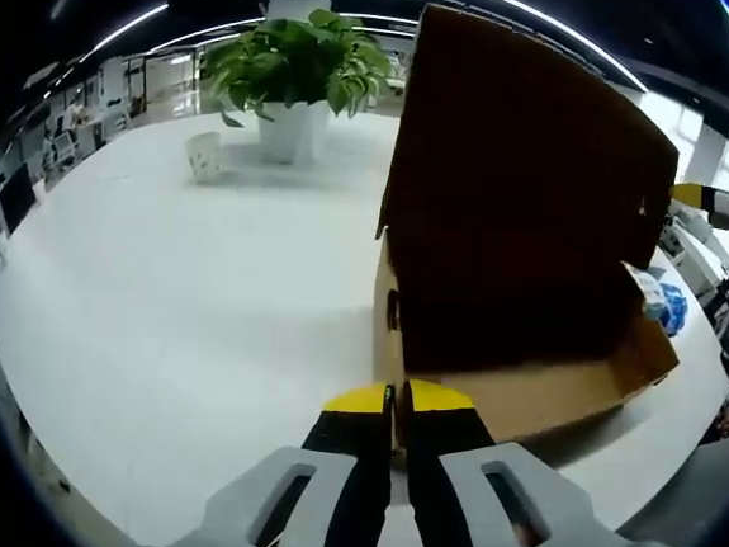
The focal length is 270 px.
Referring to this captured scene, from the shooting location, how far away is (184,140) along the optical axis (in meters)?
0.625

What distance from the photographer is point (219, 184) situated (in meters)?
0.412

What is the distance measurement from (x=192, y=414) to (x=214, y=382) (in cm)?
3.6

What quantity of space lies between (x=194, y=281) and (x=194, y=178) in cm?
29.9

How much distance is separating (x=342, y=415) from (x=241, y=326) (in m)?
0.178

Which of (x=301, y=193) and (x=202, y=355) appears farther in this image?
(x=301, y=193)

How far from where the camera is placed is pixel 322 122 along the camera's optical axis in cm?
46.0

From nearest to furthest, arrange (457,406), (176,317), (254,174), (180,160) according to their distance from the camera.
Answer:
(457,406) < (176,317) < (254,174) < (180,160)

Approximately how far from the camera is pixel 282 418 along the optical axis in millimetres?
175

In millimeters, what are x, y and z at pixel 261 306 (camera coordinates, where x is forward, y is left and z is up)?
(245, 100, -32)

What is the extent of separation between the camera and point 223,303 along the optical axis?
241mm

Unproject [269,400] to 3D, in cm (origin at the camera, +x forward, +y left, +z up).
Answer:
(18.3, 7.6, -9.8)

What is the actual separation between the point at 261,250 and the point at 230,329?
4.35 inches

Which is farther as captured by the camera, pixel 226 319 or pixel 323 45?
pixel 323 45

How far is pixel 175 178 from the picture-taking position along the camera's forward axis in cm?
43.2

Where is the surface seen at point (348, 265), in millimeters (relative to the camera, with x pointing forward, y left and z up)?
(296, 18, 8)

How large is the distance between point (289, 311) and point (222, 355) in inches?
3.05

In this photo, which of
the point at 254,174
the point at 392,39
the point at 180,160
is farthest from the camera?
the point at 392,39

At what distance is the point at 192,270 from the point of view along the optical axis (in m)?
0.267

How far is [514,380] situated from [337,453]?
0.183 metres

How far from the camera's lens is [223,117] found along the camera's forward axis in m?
0.436

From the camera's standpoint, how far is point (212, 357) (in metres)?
0.200

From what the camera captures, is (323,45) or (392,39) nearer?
(323,45)
